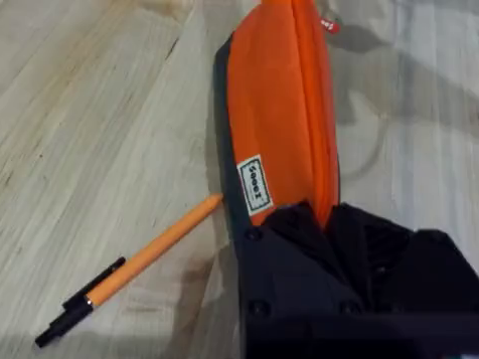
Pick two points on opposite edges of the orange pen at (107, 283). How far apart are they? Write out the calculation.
Physical span ≈ 14.3 cm
Edges: (35, 342), (219, 193)
Apparent span = √((219 - 35)² + (342 - 193)²) = 237 px
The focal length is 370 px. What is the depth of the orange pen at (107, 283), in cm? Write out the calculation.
Distance from the camera = focal length × physical span / apparent span = 370 × 14.3 / 237 = 22.3 cm
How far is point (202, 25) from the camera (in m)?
0.352
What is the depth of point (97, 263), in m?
0.231
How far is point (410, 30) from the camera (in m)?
0.450
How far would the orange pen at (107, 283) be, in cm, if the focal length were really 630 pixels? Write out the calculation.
Distance from the camera = focal length × physical span / apparent span = 630 × 14.3 / 237 = 38.0 cm
